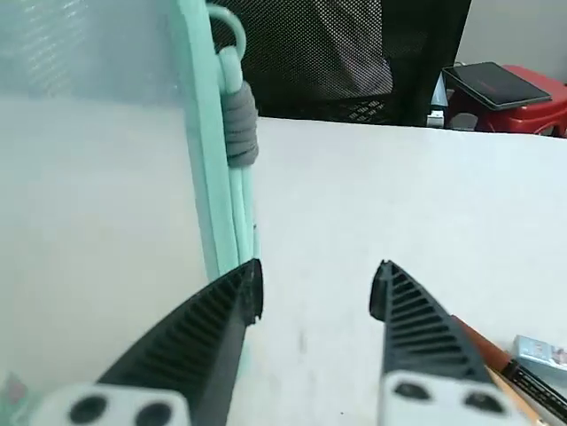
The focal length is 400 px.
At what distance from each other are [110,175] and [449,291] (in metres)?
0.341

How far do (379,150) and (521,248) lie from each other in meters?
0.181

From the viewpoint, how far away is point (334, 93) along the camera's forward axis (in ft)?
2.156

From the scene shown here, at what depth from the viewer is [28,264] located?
0.326m

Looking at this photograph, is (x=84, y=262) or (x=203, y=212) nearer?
(x=203, y=212)

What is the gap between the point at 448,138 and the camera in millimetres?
467

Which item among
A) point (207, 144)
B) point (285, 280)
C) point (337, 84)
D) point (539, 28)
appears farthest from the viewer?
point (539, 28)

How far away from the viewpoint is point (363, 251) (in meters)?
0.332

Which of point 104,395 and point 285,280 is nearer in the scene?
point 104,395

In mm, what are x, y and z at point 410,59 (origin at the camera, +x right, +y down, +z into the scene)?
(185, -242, 630)

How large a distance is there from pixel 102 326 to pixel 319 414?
16.0 centimetres

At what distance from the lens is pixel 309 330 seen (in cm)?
27.5

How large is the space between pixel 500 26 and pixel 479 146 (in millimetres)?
1477

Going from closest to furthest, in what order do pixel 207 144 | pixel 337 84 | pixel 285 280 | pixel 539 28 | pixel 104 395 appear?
1. pixel 104 395
2. pixel 207 144
3. pixel 285 280
4. pixel 337 84
5. pixel 539 28

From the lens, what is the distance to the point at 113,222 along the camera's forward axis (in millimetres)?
365

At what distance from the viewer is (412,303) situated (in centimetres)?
10.8

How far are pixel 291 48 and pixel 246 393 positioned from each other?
20.06 inches

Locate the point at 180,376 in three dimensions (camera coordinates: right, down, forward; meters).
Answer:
(-0.024, 0.035, 0.085)

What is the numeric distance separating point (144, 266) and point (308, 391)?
0.166m

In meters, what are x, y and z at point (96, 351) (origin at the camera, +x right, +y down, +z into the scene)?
(-0.129, 0.091, 0.264)

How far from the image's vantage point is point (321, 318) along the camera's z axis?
0.282m

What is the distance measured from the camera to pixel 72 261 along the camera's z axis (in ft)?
1.080

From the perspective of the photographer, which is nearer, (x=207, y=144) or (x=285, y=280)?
(x=207, y=144)
